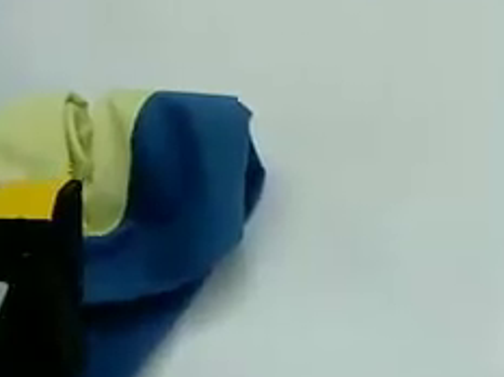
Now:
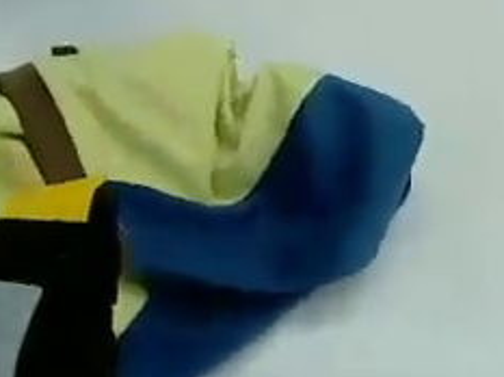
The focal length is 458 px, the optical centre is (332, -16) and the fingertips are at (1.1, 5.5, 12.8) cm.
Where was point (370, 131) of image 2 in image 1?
[197, 130]
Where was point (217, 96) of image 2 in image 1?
[65, 137]
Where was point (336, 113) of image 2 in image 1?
[165, 123]
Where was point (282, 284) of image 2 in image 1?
[163, 285]
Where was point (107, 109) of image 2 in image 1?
out of view
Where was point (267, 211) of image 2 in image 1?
[139, 226]
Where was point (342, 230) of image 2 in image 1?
[191, 226]
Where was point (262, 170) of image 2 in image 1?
[125, 192]
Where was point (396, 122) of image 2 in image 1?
[222, 116]
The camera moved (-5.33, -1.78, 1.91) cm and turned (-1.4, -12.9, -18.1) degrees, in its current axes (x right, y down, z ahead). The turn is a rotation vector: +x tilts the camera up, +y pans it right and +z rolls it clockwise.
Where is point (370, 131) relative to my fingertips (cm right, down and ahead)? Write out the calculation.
Same point in image 1: (197, 130)
Lens distortion: too large to triangulate
Depth ≈ 20.6 cm
Right of the camera ≈ 1.8 cm
Down from the camera ≈ 6.9 cm
Offset = (right, down, depth) − fingertips = (1.8, 6.9, 20.6) − (1.1, 5.5, 12.8) = (0.7, 1.4, 7.8) cm
Would the fingertips close on that exact spot? no
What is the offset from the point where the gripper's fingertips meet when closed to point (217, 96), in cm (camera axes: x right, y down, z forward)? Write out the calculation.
Same point in image 1: (65, 137)
Lens distortion: too large to triangulate
Depth ≈ 20.9 cm
Right of the camera ≈ -5.5 cm
Down from the camera ≈ 5.4 cm
Offset = (right, down, depth) − fingertips = (-5.5, 5.4, 20.9) − (1.1, 5.5, 12.8) = (-6.6, -0.1, 8.1) cm
Would the fingertips close on that exact spot? no
